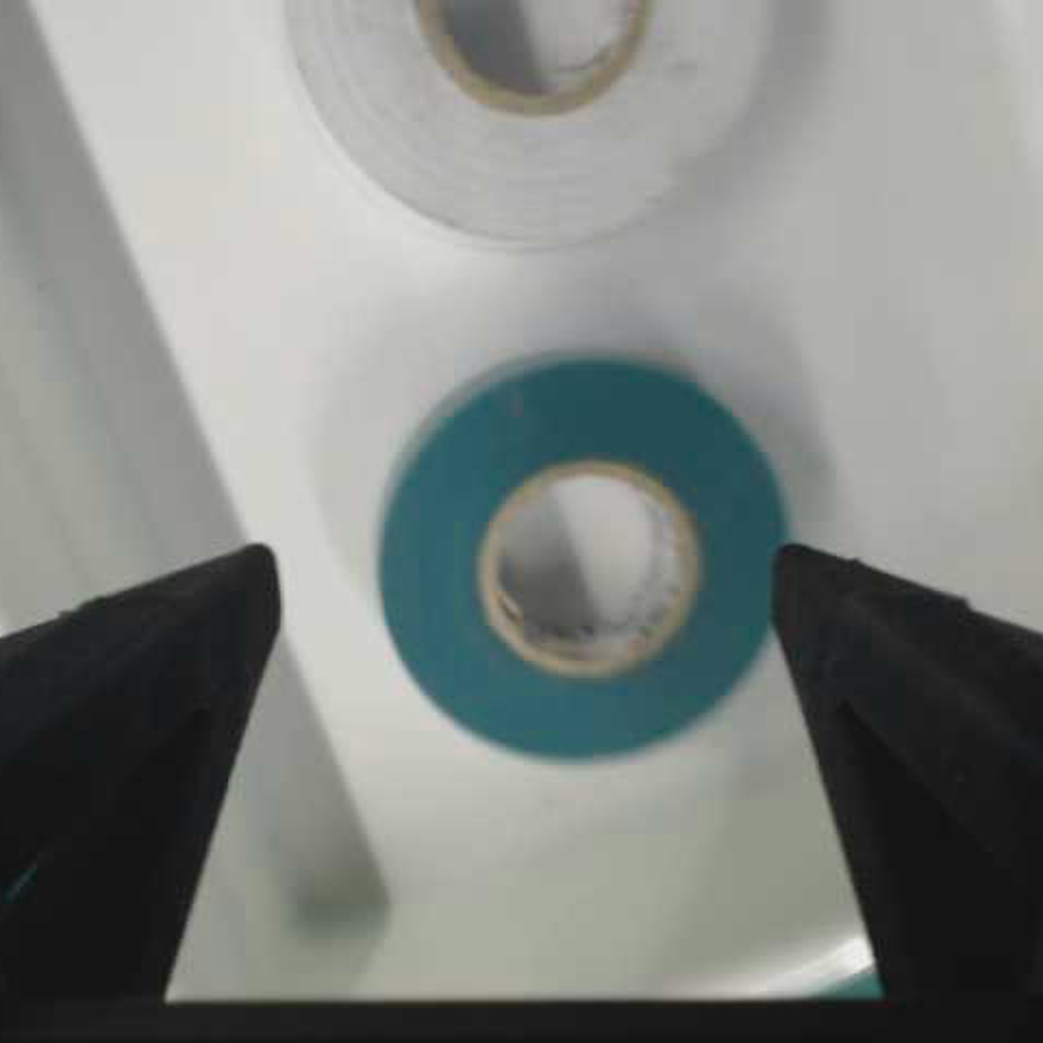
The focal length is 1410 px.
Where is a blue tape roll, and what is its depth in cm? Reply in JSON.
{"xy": [574, 411], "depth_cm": 22.9}
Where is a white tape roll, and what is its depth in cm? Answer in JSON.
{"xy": [522, 168], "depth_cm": 21.9}
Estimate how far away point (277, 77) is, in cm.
22.8
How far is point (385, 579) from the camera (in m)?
0.232
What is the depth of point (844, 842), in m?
0.133
